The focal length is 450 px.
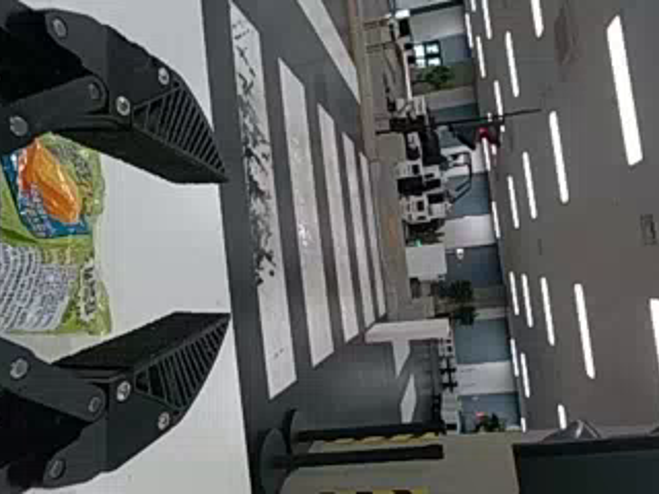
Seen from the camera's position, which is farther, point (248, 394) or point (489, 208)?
point (489, 208)

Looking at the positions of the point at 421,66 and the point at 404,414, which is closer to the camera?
the point at 404,414

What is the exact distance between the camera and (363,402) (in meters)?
4.38

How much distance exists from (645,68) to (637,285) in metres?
1.89

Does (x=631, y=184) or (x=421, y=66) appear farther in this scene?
(x=421, y=66)

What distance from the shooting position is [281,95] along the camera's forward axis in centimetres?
326.9

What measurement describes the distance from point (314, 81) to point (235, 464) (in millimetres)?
4023

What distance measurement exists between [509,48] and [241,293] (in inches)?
319.95

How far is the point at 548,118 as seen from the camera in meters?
6.30

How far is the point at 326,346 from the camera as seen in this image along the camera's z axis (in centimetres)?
349.8

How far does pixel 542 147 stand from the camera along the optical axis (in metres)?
6.91

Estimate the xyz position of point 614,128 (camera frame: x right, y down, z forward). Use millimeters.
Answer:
(2696, -1123, 3970)

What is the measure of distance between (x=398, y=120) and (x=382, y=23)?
5.280 feet

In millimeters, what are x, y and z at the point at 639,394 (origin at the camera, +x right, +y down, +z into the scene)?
(3053, 1458, 4118)

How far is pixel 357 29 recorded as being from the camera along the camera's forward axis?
6611mm

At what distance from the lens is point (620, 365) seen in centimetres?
454.9

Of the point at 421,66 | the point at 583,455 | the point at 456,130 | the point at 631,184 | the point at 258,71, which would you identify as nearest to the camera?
the point at 583,455

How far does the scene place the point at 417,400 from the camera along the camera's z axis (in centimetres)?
844.5

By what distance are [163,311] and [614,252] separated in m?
4.95

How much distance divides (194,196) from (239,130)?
6.746 feet

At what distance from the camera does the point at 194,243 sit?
571 mm

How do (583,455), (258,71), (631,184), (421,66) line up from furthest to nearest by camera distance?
(421,66) > (631,184) > (258,71) > (583,455)

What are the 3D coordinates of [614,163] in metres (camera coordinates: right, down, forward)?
(2.758, -0.809, 4.065)
